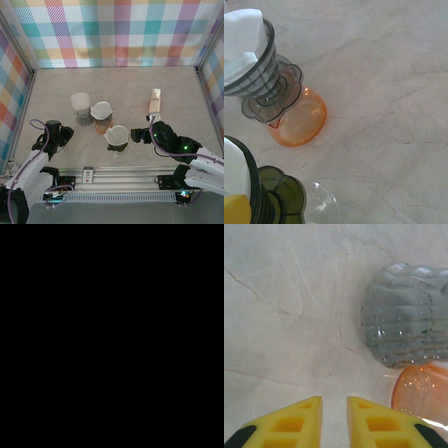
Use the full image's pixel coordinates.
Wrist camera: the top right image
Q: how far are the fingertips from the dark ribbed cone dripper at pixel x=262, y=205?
The gap is 2.8in.
